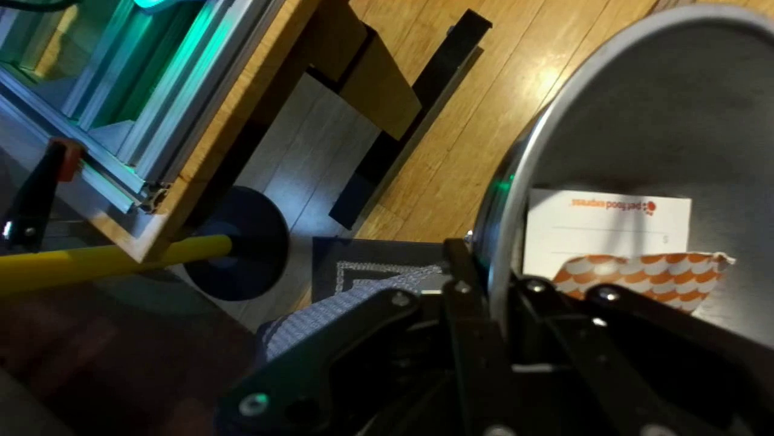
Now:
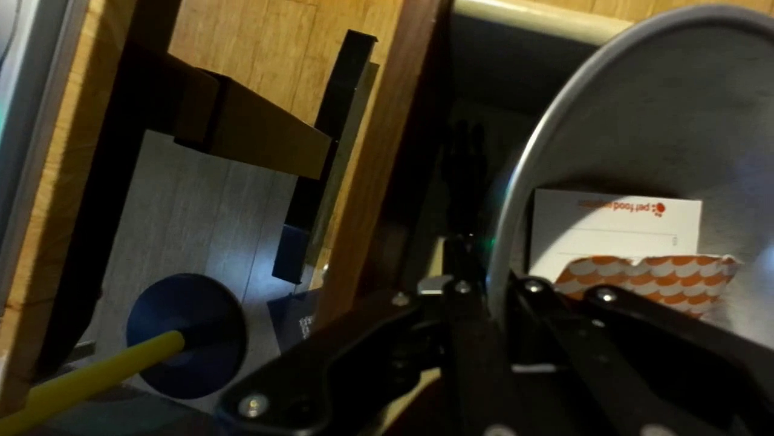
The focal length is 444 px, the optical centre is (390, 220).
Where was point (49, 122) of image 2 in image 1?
[257, 38]
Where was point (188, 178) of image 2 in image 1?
hidden
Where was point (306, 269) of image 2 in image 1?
[359, 218]
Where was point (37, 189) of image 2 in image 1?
[231, 90]
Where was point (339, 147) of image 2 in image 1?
[426, 117]
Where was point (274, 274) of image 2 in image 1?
[331, 213]
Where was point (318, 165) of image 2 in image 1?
[402, 127]
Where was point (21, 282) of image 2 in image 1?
[195, 160]
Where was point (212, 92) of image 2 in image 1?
[359, 40]
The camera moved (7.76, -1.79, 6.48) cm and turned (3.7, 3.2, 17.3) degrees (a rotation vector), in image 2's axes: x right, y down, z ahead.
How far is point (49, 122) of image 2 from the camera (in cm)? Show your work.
Match in image 1: (257, 38)
Lens distortion: small
Corrected for the turn = (257, 38) rotated by (-3.7, -3.2, -17.3) degrees = (189, 118)
Shift in x = 189 − 49 = 140 px
Pixels from centre = 189 − 390 = -201 px
Depth = (focal length × move right − pixels from centre × move ahead) / shift = (444 × 7.76 − (-201) × 6.48) / 140 = (3445.44 − (-1302.48)) / 140 = 4747.92 / 140 = 33.9 cm
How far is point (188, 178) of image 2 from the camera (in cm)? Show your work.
Match in image 1: hidden, so can't triangulate
Depth by eye ≈ 126.2 cm
